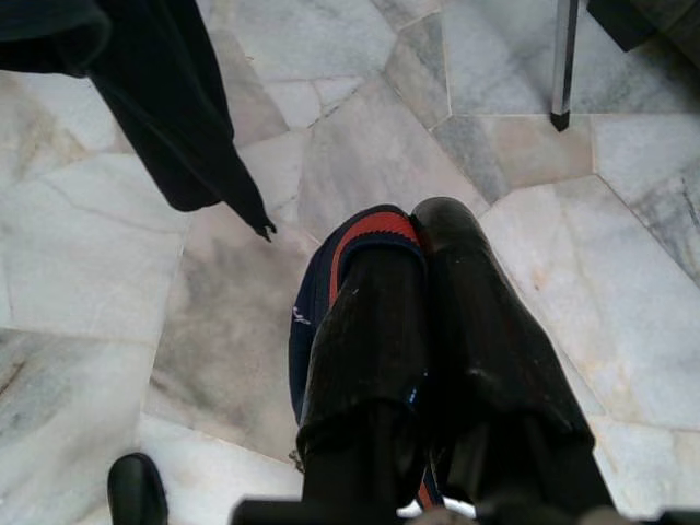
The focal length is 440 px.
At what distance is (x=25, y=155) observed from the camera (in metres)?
0.74

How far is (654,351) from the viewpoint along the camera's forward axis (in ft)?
2.23

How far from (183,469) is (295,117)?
0.58 m

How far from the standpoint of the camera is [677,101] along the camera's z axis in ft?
2.63

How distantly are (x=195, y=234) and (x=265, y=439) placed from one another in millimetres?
330

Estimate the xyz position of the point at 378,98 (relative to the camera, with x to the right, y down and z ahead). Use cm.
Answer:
(4.7, -28.2, 77.8)

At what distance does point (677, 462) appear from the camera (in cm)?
64.2

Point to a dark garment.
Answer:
(327, 284)

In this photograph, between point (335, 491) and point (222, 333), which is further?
point (222, 333)

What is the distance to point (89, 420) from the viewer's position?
0.64 meters

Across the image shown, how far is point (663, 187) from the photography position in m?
0.75

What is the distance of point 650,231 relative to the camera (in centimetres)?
73.1

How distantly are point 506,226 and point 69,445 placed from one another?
73.5 centimetres

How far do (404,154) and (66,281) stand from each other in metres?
0.58

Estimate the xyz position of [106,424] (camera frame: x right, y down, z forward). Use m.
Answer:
(-0.354, 0.237, 0.639)

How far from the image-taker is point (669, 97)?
2.634 feet
